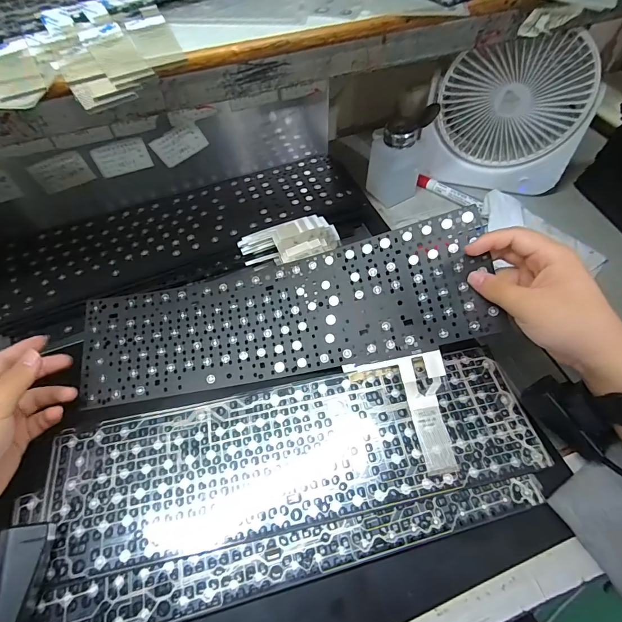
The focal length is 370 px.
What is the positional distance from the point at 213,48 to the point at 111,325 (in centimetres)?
29.4

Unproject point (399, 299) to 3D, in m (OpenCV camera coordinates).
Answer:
(0.089, -0.012, 0.374)

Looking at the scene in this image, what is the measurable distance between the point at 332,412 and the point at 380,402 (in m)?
0.047

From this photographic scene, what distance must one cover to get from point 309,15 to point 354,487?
14.65 inches

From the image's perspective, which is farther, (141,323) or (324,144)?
(324,144)

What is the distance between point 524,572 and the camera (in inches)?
11.40

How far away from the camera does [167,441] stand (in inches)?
13.58

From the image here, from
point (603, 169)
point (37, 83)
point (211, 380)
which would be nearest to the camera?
point (37, 83)

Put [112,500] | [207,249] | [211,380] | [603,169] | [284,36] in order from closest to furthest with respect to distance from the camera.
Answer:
[284,36], [112,500], [211,380], [207,249], [603,169]

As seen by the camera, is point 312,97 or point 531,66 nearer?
point 531,66

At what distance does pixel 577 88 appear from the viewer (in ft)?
1.371

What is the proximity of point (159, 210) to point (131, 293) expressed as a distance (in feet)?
0.441

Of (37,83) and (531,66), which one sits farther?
(531,66)

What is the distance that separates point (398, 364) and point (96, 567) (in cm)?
30.5

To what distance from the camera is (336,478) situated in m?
0.321

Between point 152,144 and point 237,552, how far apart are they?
43.9cm

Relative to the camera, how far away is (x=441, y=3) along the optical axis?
0.912ft

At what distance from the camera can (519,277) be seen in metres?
0.343

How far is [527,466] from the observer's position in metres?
0.321

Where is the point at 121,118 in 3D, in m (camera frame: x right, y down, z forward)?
(-0.137, -0.139, 0.270)

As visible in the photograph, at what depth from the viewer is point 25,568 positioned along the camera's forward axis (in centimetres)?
27.1

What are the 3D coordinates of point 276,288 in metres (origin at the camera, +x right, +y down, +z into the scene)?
(-0.038, -0.025, 0.412)

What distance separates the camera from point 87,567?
0.964ft
